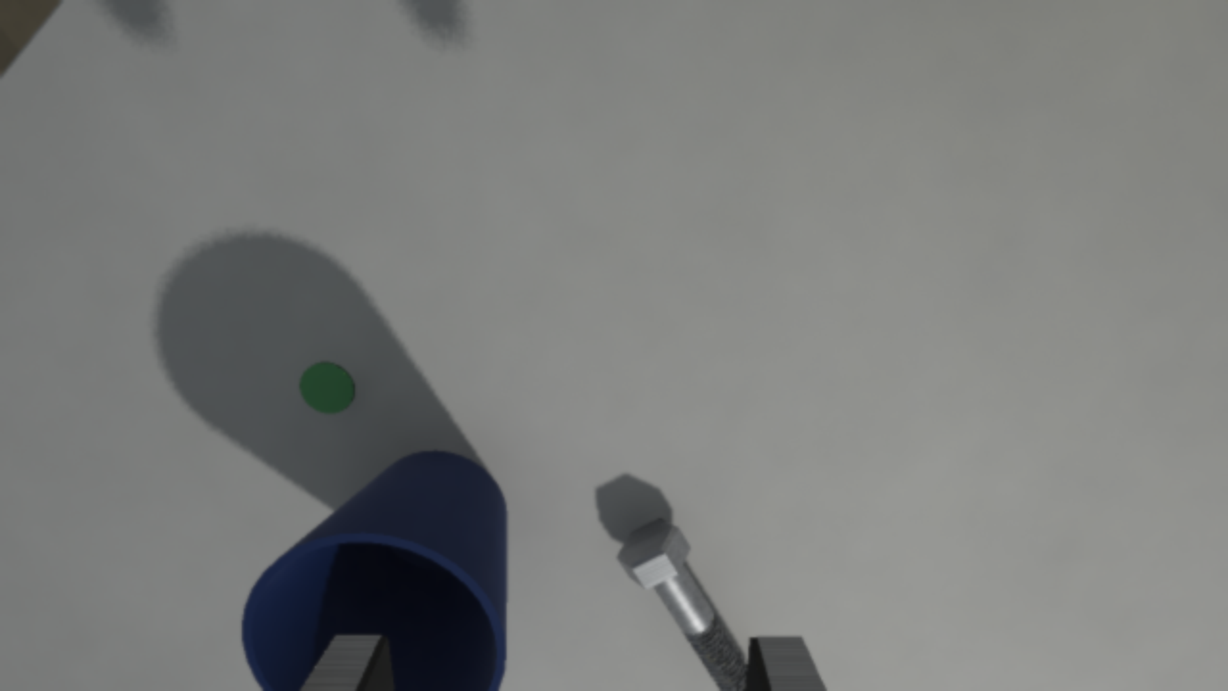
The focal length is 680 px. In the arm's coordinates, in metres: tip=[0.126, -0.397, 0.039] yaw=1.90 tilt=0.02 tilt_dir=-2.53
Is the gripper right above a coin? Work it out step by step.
Coin: pixel (327, 388)
Spot straight below the gripper: (593, 408)
Error right in the image: about -0.105 m
Error up in the image: about 0.008 m
Image right, in the arm's axes = (cos(yaw), sin(yaw)) = (cos(1.90), sin(1.90)) = (-0.323, 0.946)
Image up, in the arm's axes = (-sin(yaw), cos(yaw)) = (-0.946, -0.323)
Move = error right * image right + error up * image up = -0.105 * (-0.323, 0.946) + 0.008 * (-0.946, -0.323) = (0.026, -0.102) m
New position = tip + move = (0.126, -0.397) + (0.026, -0.102) = (0.152, -0.499) m
Distance to move = sqrt(0.026^2 + (-0.102)^2) = 0.105 m
Lined up (within 0.02 m)? 0.105 >= 0.02, so no
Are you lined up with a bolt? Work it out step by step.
Bolt: pixel (664, 571)
Spot straight below the gripper: (593, 408)
Error right in the image: about 0.028 m
Error up in the image: about -0.057 m
Image right, in the arm's axes = (cos(yaw), sin(yaw)) = (cos(1.90), sin(1.90)) = (-0.323, 0.946)
Image up, in the arm's axes = (-sin(yaw), cos(yaw)) = (-0.946, -0.323)
Move = error right * image right + error up * image up = 0.028 * (-0.323, 0.946) + (-0.057) * (-0.946, -0.323) = (0.045, 0.045) m
New position = tip + move = (0.126, -0.397) + (0.045, 0.045) = (0.171, -0.352) m
Distance to move = sqrt(0.045^2 + 0.045^2) = 0.064 m
Lined up (within 0.02 m)? 0.064 >= 0.02, so no
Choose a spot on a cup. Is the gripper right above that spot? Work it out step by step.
Cup: pixel (394, 582)
Spot straight below the gripper: (593, 408)
Error right in the image: about -0.081 m
Error up in the image: about -0.071 m
Image right, in the arm's axes = (cos(yaw), sin(yaw)) = (cos(1.90), sin(1.90)) = (-0.323, 0.946)
Image up, in the arm's axes = (-sin(yaw), cos(yaw)) = (-0.946, -0.323)
Move = error right * image right + error up * image up = -0.081 * (-0.323, 0.946) + (-0.071) * (-0.946, -0.323) = (0.093, -0.054) m
New position = tip + move = (0.126, -0.397) + (0.093, -0.054) = (0.219, -0.451) m
Distance to move = sqrt(0.093^2 + (-0.054)^2) = 0.108 m
Lined up (within 0.02 m)? 0.108 >= 0.02, so no
